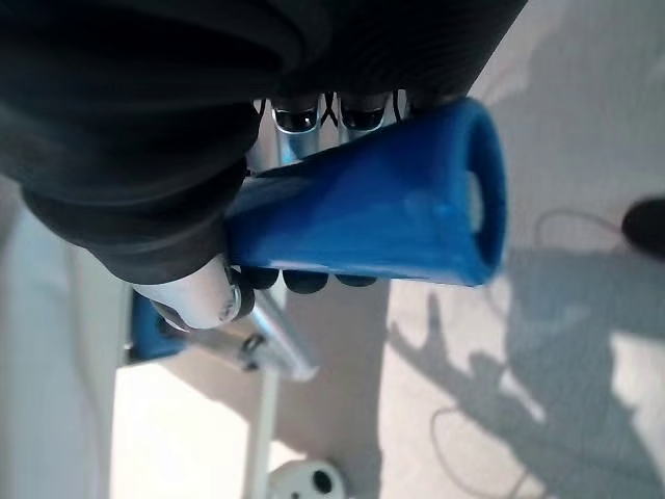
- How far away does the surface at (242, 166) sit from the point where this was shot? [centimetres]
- 7.2 centimeters
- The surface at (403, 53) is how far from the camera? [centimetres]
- 6.8 centimeters
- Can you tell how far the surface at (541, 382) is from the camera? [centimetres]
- 40.7 centimeters
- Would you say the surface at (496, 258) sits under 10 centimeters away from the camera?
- yep
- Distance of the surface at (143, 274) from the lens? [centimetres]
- 7.4 centimeters
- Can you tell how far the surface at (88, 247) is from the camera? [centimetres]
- 6.3 centimeters
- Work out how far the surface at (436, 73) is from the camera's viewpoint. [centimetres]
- 7.3 centimeters
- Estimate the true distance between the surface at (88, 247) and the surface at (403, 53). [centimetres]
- 7.3 centimeters
